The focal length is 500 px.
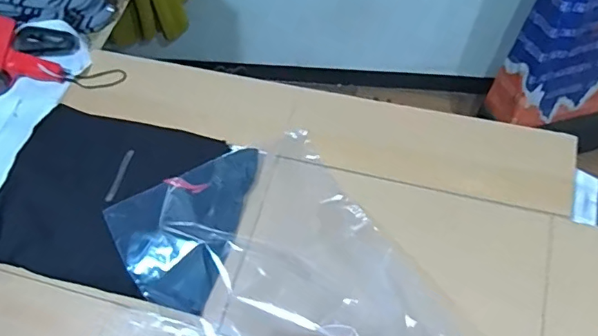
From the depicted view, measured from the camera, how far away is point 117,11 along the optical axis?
1.062 metres

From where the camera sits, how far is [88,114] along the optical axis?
754 mm

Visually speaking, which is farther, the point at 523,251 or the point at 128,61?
the point at 128,61

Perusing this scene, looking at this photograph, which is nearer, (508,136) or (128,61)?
(508,136)

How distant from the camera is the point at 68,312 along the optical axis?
0.611 metres

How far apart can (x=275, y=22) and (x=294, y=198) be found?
142.7 centimetres

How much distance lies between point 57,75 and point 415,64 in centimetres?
142.9

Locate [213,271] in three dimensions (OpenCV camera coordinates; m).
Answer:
(-0.105, 0.127, 0.601)

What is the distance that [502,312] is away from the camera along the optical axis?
1.897 ft

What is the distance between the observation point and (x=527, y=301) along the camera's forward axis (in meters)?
0.586

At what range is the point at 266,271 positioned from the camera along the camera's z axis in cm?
60.7

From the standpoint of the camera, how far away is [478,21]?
1.771 metres

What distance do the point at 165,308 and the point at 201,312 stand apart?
4.5 centimetres

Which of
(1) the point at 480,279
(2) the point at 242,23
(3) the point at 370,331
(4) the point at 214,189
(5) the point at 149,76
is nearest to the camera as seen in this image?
(3) the point at 370,331

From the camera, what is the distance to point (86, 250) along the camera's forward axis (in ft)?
2.133

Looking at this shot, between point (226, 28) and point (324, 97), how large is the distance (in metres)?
1.328

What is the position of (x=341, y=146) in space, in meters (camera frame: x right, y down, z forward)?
(0.064, -0.030, 0.769)

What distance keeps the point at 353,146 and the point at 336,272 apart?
0.235 m

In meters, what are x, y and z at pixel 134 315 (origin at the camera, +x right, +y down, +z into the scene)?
(-0.202, 0.183, 0.602)

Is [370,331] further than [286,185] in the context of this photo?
No

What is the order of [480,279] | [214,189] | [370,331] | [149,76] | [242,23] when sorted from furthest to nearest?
[242,23] → [149,76] → [214,189] → [480,279] → [370,331]

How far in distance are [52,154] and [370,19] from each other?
4.711 ft

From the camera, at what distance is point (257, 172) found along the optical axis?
689 millimetres
